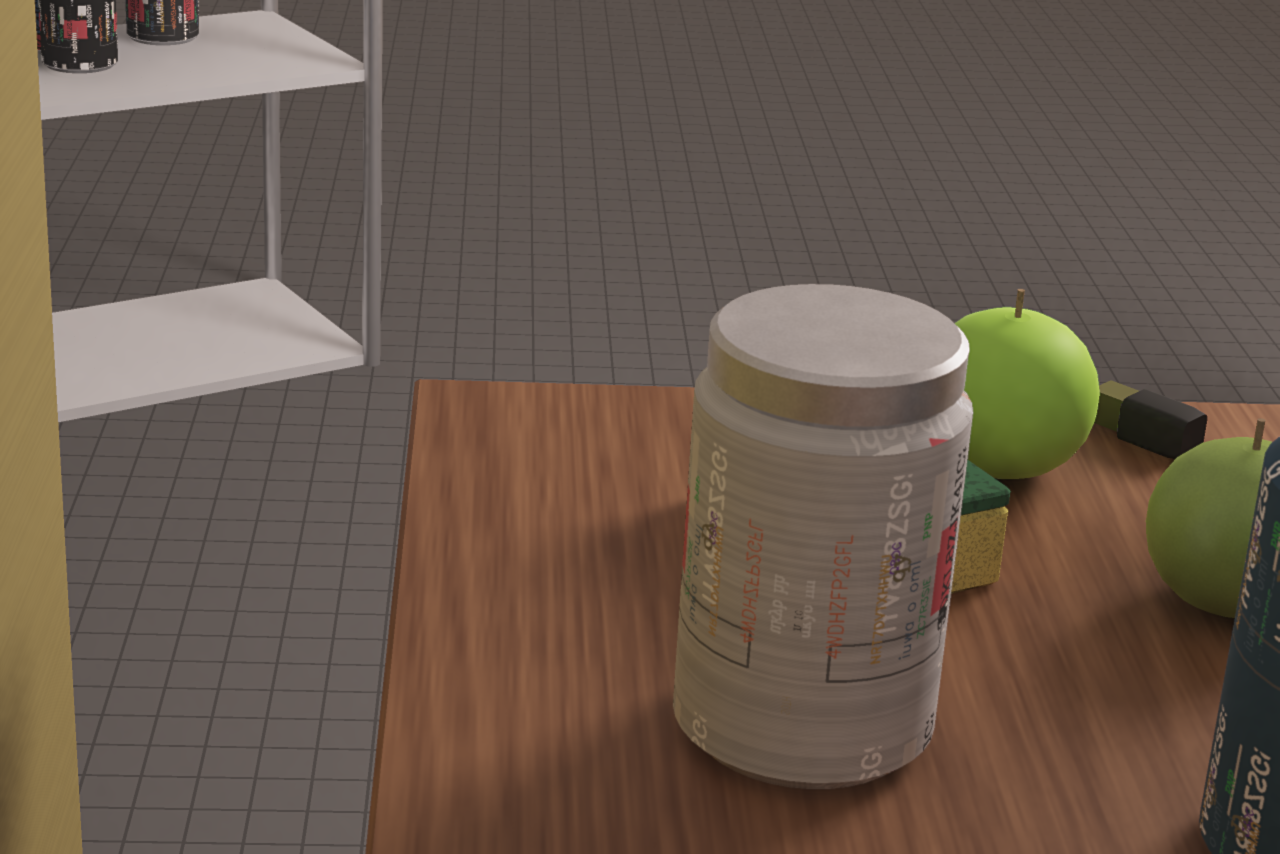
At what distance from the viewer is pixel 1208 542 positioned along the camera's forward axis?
2.373 feet

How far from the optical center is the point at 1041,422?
80.4 centimetres

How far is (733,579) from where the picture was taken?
2.047 ft

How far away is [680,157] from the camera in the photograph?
319.7 cm

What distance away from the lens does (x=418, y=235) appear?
2859 millimetres

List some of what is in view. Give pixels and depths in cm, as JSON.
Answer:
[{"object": "jar", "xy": [821, 533], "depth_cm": 60.8}]

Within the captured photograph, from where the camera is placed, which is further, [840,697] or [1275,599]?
[840,697]

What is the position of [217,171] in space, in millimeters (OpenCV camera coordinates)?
(-552, -334, 3040)

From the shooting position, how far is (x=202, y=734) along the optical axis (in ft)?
5.938

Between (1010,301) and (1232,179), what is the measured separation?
25.34 inches

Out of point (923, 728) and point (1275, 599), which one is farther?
point (923, 728)

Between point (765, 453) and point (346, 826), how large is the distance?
3.828ft

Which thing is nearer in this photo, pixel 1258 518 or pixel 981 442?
pixel 1258 518

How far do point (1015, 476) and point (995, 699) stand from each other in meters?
0.144

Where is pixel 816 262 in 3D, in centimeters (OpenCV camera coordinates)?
(21.6, -20.1, 284.6)

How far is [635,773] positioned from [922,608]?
9.3cm

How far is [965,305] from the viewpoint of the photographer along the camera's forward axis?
8.989ft

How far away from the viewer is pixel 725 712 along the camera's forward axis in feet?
2.101
